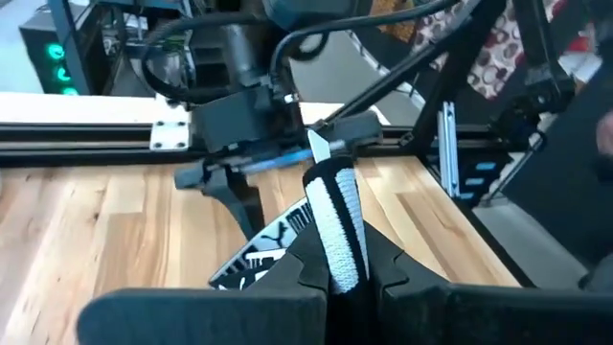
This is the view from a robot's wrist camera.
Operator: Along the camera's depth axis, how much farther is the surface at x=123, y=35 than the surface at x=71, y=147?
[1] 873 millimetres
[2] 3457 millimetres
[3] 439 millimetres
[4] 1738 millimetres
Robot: 4
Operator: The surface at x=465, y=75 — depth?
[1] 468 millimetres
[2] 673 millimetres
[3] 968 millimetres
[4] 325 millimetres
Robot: 1
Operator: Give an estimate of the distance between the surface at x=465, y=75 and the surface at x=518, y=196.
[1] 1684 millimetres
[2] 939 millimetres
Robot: 1
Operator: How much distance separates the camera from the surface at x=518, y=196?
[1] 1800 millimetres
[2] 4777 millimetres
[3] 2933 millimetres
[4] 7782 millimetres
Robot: 1
